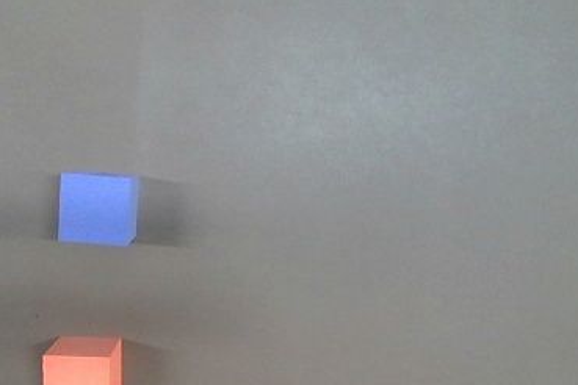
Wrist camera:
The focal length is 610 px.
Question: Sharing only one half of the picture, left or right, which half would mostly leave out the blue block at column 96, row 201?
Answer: right

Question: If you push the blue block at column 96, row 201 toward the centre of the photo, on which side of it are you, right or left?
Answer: left

